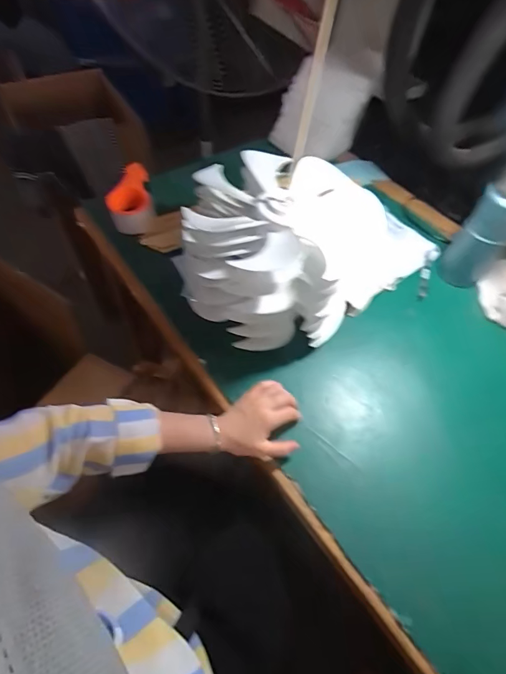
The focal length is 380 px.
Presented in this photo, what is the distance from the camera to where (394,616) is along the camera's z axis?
0.445 meters

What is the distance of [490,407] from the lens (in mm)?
630

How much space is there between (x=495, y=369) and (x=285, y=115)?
718 mm

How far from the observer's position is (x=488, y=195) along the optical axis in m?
0.599

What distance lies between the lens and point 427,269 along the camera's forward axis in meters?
0.748

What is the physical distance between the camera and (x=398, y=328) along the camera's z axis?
67.4 cm

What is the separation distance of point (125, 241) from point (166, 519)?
534 millimetres

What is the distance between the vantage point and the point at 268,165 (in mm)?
627

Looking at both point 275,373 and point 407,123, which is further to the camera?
point 407,123

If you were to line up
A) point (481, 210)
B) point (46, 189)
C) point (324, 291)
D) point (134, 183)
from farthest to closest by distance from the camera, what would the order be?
point (46, 189) > point (134, 183) > point (481, 210) > point (324, 291)

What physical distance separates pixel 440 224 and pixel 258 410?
65.3cm

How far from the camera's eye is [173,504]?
0.549 meters

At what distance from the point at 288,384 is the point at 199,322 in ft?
0.621

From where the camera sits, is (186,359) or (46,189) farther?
(46,189)

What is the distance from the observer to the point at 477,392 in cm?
64.0

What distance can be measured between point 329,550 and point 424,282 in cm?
50.1

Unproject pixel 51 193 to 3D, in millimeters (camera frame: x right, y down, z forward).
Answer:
(-536, -382, 1010)

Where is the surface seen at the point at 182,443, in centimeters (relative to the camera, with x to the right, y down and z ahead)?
(-9.1, 13.9, 49.5)

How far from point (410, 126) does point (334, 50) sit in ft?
0.963

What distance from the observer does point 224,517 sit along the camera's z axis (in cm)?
54.9

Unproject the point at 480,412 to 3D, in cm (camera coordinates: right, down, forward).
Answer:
(37.6, 12.5, 62.6)

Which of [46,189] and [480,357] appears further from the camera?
[46,189]

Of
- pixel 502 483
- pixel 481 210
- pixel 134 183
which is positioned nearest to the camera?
pixel 502 483
